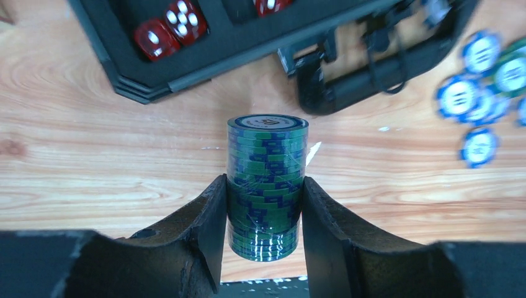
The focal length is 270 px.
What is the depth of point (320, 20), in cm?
14.8
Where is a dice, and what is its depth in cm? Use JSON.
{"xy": [156, 40], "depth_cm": 13.9}
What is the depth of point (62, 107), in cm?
17.9
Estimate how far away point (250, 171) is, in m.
0.12
